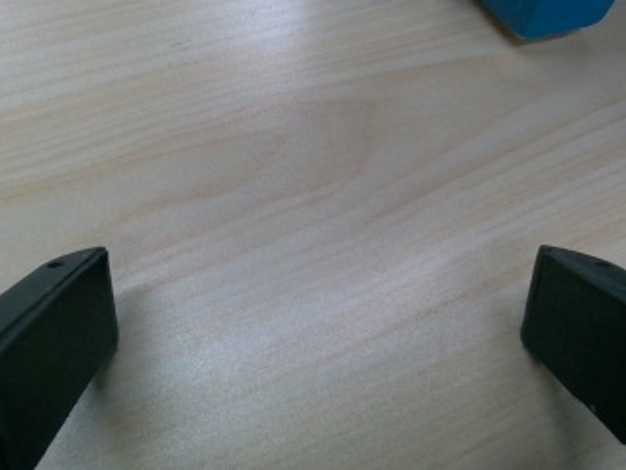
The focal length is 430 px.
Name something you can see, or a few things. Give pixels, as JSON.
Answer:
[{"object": "blue book", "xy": [544, 14]}]

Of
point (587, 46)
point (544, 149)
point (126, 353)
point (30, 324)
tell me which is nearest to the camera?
point (30, 324)

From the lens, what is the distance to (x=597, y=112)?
0.137 m

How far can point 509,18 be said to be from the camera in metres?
0.142

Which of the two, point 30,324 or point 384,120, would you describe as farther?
point 384,120

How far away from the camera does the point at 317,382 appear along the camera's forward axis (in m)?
0.094

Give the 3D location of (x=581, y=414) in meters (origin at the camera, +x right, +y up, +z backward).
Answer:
(0.057, -0.038, -0.095)

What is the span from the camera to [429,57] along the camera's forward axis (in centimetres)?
14.3

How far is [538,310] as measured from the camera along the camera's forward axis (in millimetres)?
85

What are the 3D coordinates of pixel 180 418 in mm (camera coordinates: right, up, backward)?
(-28, -39, -88)

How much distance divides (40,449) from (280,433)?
45 mm

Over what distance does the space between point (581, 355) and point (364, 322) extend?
4.2cm

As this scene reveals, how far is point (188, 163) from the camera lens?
11.8cm

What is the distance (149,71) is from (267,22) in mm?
45

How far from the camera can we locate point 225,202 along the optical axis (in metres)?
0.113

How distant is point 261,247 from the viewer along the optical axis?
0.353ft

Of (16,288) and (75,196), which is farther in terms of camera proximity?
(75,196)

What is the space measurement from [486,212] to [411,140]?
29 millimetres
